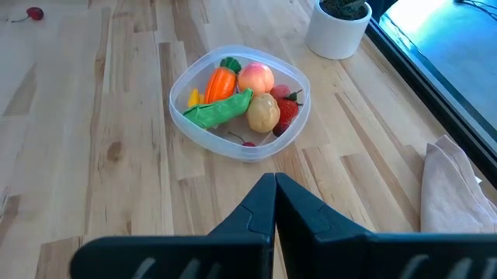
Between the beige potato and the tupperware, the bigger one in real life is the tupperware.
The answer for where the carrot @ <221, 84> is vertically in the image relative to the tupperware is up.
Measured along the camera's axes, the move that sends the beige potato @ <262, 111> to where the tupperware @ <214, 139> is comes to 0.06 m left, 0.04 m down and 0.01 m back.
